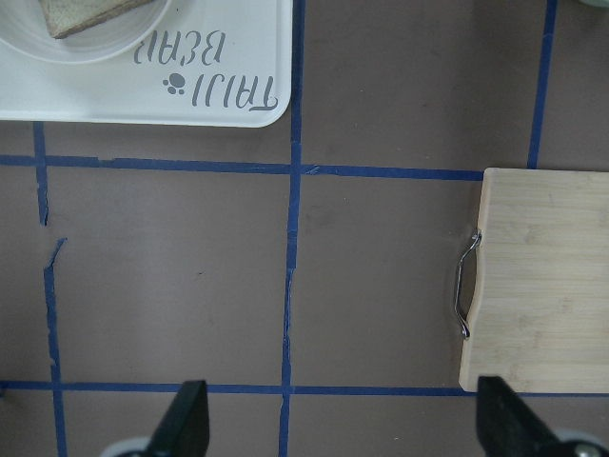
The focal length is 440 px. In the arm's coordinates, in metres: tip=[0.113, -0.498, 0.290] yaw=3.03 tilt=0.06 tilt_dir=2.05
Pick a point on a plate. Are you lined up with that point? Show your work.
Plate: at (102, 42)
Where the gripper would land: (310, 245)
Offset right in the image ≈ -0.188 m
Offset up in the image ≈ 0.198 m
Image right, in the arm's axes = (cos(yaw), sin(yaw)) = (cos(3.03), sin(3.03)) = (-0.994, 0.111)
Image up, in the arm's axes = (-sin(yaw), cos(yaw)) = (-0.111, -0.994)
Move = offset right * image right + offset up * image up = -0.188 * (-0.994, 0.111) + 0.198 * (-0.111, -0.994) = (0.165, -0.218) m
New position = tip + move = (0.113, -0.498) + (0.165, -0.218) = (0.278, -0.716) m
Length of the move = sqrt(0.165^2 + (-0.218)^2) = 0.273 m
Lined up (within 0.02 m)? 0.273 >= 0.02, so no
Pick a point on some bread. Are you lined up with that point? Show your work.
Bread: at (68, 16)
Where the gripper would land: (310, 245)
Offset right in the image ≈ -0.216 m
Offset up in the image ≈ 0.221 m
Image right, in the arm's axes = (cos(yaw), sin(yaw)) = (cos(3.03), sin(3.03)) = (-0.994, 0.111)
Image up, in the arm's axes = (-sin(yaw), cos(yaw)) = (-0.111, -0.994)
Move = offset right * image right + offset up * image up = -0.216 * (-0.994, 0.111) + 0.221 * (-0.111, -0.994) = (0.190, -0.244) m
New position = tip + move = (0.113, -0.498) + (0.190, -0.244) = (0.303, -0.742) m
Length of the move = sqrt(0.190^2 + (-0.244)^2) = 0.309 m
Lined up (within 0.02 m)? 0.309 >= 0.02, so no
